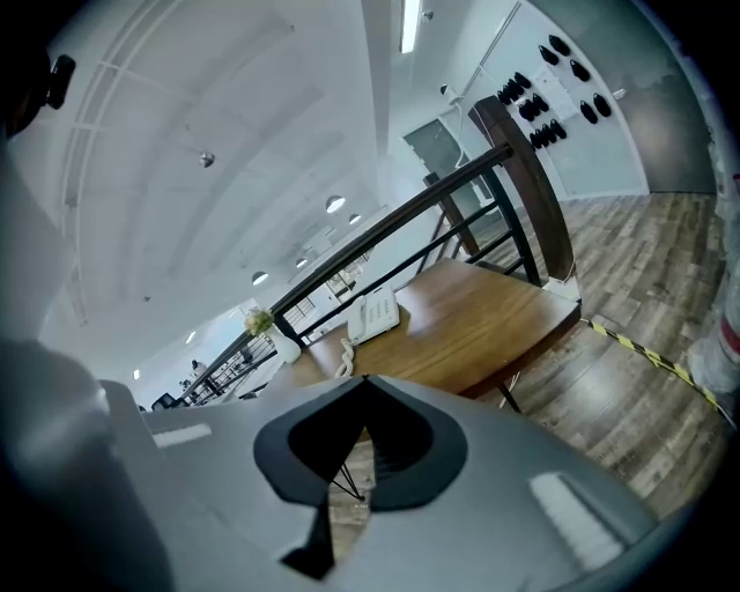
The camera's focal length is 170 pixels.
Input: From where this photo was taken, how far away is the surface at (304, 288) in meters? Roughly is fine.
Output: about 1.1 m
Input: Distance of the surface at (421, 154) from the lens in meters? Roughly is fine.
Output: about 3.2 m
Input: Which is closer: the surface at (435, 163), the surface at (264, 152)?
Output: the surface at (264, 152)
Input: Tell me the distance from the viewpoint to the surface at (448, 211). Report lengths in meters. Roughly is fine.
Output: about 2.3 m
